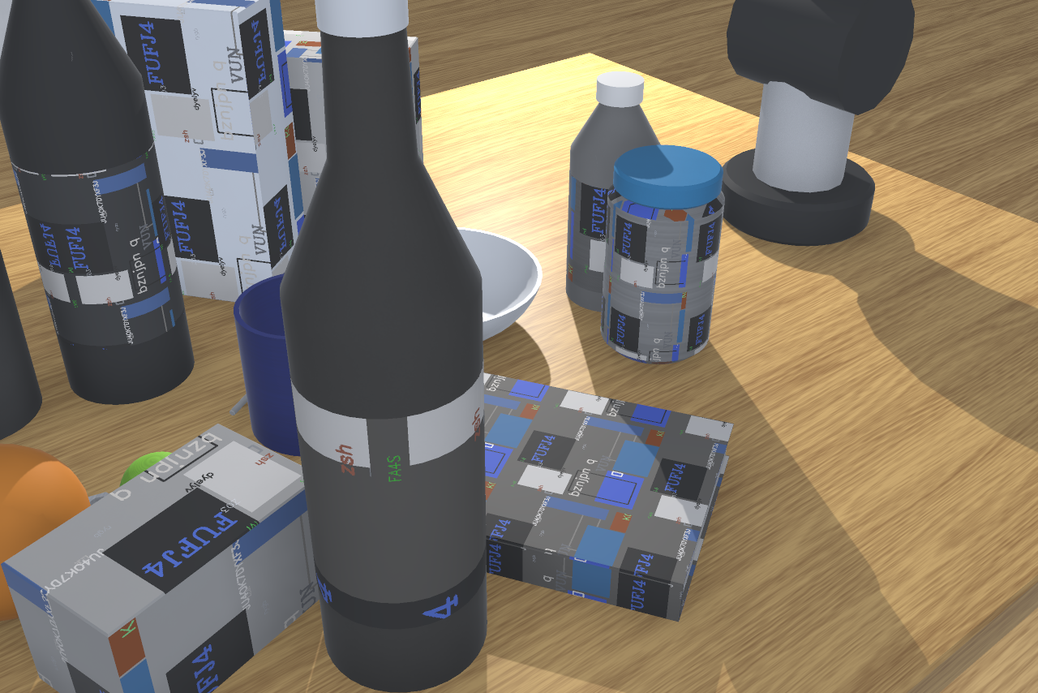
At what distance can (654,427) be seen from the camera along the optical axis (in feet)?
2.005

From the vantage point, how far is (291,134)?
2.450 feet

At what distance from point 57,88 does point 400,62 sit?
0.929 feet

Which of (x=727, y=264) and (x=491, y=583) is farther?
(x=727, y=264)

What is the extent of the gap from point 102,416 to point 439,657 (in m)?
0.291

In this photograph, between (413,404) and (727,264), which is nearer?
(413,404)

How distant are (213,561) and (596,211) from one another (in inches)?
14.27

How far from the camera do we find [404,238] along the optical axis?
38.3cm

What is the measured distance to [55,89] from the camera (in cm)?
56.4

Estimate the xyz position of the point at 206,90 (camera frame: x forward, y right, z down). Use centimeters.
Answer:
(68.4, -19.3, -15.8)

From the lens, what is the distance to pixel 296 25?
4402 millimetres

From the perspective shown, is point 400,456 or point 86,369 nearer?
point 400,456

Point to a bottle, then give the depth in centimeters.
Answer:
(387, 376), 39.6 centimeters

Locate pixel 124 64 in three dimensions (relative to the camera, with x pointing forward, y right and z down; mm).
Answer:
(589, -210, -150)

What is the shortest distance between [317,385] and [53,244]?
28.3 centimetres

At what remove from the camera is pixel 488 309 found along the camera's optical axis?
0.754 metres

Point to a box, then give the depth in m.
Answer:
(170, 573), 0.449 m

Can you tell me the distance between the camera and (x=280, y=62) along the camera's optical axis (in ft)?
2.350

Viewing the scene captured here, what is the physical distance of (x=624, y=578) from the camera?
0.520m
